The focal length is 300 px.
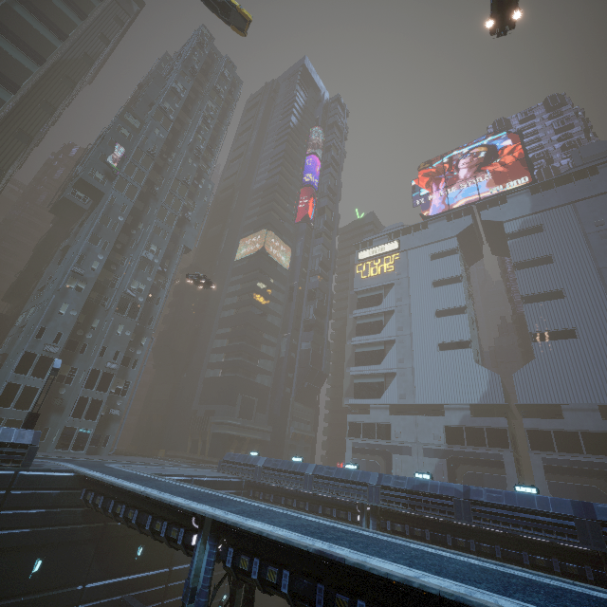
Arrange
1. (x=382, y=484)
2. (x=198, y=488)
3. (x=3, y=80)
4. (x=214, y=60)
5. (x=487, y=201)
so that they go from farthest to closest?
(x=214, y=60), (x=487, y=201), (x=3, y=80), (x=382, y=484), (x=198, y=488)

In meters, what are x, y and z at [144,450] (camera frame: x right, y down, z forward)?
(-26.52, 24.46, 50.66)

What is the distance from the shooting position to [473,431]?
1665 inches

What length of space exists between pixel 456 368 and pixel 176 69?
221 ft

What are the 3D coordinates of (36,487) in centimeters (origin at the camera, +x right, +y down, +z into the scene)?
(-1575, 1083, 1791)

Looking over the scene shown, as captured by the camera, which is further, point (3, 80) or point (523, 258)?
point (523, 258)

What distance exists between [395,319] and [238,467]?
124 feet

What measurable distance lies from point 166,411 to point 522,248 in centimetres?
6465

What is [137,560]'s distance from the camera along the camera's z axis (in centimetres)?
2150

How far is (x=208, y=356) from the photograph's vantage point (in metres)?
56.9

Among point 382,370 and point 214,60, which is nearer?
point 382,370

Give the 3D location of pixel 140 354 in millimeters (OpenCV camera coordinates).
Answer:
(-21086, 6578, 39344)

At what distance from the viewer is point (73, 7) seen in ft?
137

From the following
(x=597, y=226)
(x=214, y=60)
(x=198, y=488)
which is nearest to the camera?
(x=198, y=488)

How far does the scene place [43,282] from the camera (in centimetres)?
3981

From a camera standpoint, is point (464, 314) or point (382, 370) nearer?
point (464, 314)

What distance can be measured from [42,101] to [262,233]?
3812cm

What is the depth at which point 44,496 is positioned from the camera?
1809 centimetres

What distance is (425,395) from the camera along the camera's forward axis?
4791 centimetres

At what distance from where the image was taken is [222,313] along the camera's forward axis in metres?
61.4

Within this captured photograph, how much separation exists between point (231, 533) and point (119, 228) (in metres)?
38.8

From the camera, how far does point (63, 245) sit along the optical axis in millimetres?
42031

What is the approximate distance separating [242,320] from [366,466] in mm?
32289
